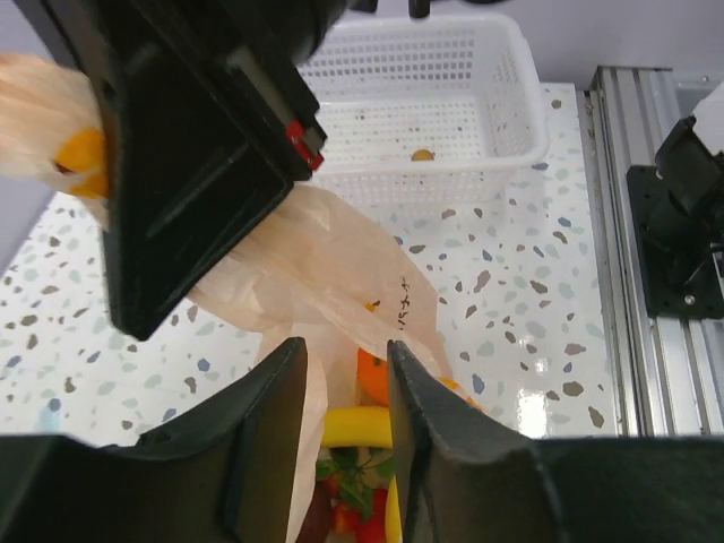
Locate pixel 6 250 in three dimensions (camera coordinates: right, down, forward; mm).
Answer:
(-458, -31, 549)

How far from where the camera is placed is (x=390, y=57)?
0.596 m

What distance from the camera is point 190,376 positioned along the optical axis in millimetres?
455

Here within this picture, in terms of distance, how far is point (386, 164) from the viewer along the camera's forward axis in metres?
0.437

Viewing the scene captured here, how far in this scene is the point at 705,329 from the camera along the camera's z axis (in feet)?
1.418

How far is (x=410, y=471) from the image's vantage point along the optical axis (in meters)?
0.092

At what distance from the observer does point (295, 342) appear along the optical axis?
5.54 inches

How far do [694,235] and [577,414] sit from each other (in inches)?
8.55

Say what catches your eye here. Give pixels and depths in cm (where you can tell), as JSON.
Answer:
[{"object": "banana", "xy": [356, 425], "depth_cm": 36.0}, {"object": "orange", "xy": [371, 379]}]

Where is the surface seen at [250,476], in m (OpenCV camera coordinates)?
(-0.023, 0.039, 0.085)

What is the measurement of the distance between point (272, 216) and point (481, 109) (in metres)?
0.509

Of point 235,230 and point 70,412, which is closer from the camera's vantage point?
point 235,230

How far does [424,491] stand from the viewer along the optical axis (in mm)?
73

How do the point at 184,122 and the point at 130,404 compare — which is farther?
the point at 130,404

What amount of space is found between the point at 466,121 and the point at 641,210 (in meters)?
0.249

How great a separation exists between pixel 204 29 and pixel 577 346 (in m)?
0.423

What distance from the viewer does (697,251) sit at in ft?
1.480

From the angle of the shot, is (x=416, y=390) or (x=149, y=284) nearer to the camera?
(x=416, y=390)
